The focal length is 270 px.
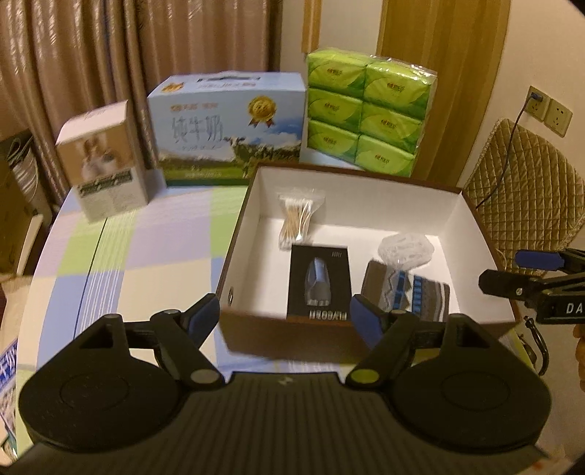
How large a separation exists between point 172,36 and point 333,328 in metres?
1.330

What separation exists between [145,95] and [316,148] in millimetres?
955

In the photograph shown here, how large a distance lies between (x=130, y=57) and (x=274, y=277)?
47.65 inches

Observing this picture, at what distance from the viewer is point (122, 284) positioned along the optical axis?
1.176 ft

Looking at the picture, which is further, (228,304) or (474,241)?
(474,241)

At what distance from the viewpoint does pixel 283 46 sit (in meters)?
1.065

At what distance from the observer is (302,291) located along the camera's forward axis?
323mm

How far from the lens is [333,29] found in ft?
2.076

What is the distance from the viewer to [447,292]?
0.352 m

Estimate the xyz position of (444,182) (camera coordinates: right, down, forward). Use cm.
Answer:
(58.3, -18.7, 87.3)

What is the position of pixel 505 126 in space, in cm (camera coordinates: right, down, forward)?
(67.2, -32.6, 58.5)

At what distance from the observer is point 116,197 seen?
0.433 metres

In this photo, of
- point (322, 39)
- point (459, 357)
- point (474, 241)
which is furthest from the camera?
point (322, 39)

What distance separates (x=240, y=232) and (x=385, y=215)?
258 mm

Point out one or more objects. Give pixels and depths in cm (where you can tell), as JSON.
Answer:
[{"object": "small beige carton", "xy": [106, 161], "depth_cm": 37.9}, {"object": "quilted chair", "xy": [530, 201]}, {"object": "blue milk carton", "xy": [230, 128], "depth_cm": 44.1}, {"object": "green tissue pack", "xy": [369, 110], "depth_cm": 50.0}, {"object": "folded grey-blue patterned sock", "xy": [413, 292], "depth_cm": 35.0}, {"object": "clear plastic packet", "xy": [404, 250]}]

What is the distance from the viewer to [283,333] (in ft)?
0.777

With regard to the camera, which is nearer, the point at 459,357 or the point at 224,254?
the point at 459,357

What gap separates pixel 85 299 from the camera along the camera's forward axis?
33.0 cm
